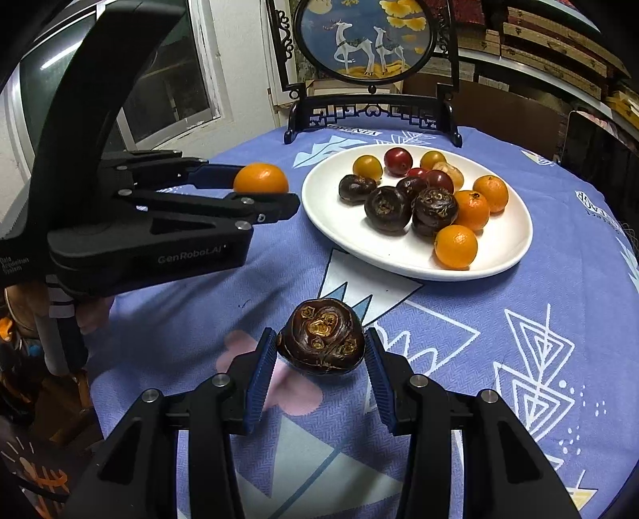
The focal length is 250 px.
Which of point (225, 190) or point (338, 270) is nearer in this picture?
point (338, 270)

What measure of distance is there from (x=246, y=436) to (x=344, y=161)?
0.31 meters

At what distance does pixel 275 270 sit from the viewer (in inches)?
8.57

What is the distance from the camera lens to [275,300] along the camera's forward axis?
7.67 inches

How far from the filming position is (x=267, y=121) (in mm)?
1300

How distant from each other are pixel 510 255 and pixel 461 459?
163 millimetres

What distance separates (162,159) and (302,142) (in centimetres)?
39.3

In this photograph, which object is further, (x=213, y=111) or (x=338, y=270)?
(x=213, y=111)

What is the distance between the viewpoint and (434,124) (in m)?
0.46

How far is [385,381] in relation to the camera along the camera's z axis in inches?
3.12

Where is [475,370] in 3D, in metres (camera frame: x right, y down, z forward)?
(0.104, 0.066, 0.133)

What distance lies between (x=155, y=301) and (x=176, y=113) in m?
1.35

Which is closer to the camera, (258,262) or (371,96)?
(258,262)

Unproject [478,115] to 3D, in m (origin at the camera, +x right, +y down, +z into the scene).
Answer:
(0.732, -0.729, 0.794)

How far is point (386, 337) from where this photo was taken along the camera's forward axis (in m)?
0.16

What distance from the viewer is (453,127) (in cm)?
41.0

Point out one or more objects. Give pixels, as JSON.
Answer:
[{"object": "dark brown water chestnut", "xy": [322, 336]}, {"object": "plate", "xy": [403, 260]}]

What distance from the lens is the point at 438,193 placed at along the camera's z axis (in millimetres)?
186
